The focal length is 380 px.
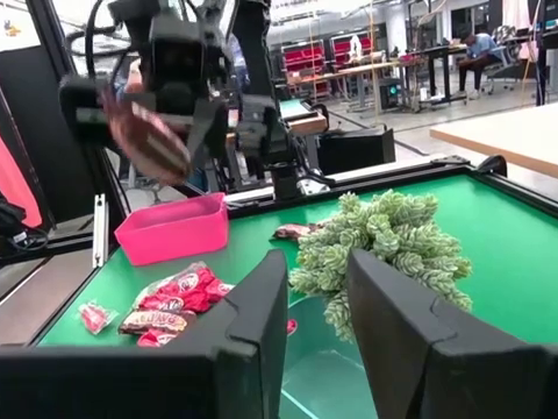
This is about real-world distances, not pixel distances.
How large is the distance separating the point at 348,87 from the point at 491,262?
16.083 feet

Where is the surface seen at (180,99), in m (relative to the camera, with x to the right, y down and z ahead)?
(-0.090, -0.101, 0.345)

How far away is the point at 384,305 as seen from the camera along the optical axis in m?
0.08

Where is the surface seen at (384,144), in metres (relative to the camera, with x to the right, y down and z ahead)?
(0.734, -0.450, 2.622)

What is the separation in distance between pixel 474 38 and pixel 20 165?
5.17m

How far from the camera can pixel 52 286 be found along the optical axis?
2.76 metres

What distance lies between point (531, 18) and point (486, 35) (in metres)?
1.40

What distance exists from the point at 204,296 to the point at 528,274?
1.263ft

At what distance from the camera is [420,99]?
488.8 centimetres

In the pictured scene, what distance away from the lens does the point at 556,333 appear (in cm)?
33.7

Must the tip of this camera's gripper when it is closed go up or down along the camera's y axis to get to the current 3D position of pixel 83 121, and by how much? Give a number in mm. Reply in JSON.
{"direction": "up", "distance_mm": 95}

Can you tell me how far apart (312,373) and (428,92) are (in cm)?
525.7

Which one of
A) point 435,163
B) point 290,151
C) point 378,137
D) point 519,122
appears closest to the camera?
point 290,151

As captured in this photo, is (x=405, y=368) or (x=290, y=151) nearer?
(x=405, y=368)

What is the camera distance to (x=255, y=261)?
589mm

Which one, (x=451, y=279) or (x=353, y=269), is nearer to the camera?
(x=353, y=269)

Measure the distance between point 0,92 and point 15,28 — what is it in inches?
28.58

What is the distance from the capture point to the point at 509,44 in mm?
4209

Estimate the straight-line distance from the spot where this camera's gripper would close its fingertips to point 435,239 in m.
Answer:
0.22

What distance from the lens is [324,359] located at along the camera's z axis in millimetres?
356

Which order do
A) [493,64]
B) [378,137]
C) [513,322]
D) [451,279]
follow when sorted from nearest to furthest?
[451,279]
[513,322]
[378,137]
[493,64]

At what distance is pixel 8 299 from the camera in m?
2.69

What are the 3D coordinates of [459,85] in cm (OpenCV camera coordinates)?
(233.7, -160.0, 483.0)

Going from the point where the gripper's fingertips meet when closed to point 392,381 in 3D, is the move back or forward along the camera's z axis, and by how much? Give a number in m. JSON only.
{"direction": "back", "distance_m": 0.035}

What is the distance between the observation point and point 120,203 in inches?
31.77

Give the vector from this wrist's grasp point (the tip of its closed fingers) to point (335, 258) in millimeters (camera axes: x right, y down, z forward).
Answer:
(34, 21, 190)

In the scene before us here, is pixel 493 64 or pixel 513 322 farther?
pixel 493 64
